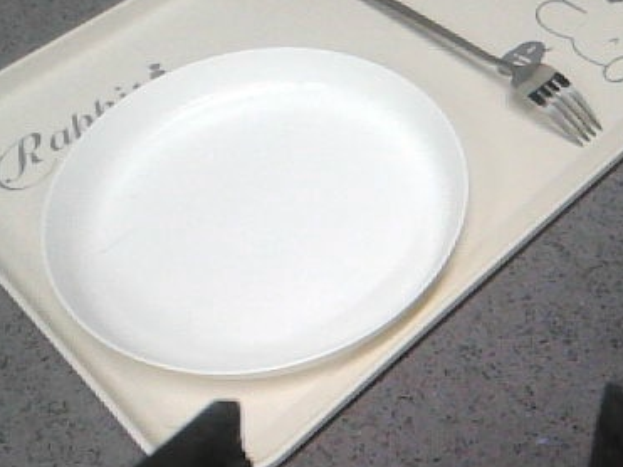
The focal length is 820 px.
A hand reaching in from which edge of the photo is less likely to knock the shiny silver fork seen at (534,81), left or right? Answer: Left
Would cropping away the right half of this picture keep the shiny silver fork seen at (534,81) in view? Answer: No
